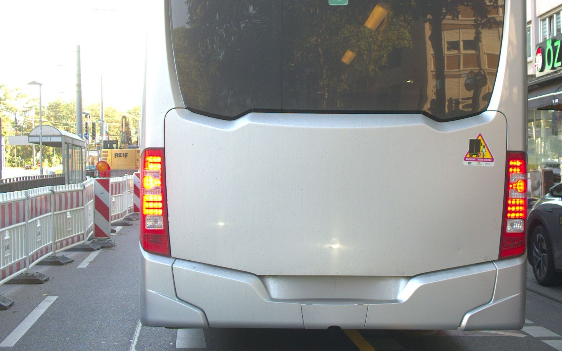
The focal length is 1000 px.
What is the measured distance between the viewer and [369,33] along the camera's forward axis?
625cm

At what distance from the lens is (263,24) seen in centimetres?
624

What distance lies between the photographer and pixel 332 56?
6311mm

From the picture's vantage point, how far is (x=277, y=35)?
247 inches

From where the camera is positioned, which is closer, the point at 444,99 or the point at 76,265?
the point at 444,99

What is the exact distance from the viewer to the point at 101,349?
310 inches

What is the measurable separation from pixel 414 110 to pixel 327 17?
31.4 inches

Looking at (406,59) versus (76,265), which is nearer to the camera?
(406,59)

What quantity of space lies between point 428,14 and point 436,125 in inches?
27.0

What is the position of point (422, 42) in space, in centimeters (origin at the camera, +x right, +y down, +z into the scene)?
(90, -81, 627)

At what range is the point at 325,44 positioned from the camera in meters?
6.25

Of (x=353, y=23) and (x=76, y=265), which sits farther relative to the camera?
(x=76, y=265)

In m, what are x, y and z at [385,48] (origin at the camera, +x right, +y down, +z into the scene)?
(0.67, -0.77, 6.30)

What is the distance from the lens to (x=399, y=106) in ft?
20.7

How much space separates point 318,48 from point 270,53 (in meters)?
0.30

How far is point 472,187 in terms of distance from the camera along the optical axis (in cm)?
628

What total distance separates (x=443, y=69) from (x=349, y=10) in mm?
692

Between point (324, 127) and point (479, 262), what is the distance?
128 centimetres

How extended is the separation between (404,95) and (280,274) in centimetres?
136

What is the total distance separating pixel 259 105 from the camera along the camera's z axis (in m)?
6.22

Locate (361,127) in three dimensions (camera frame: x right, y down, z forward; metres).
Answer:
(0.52, -0.27, 6.31)
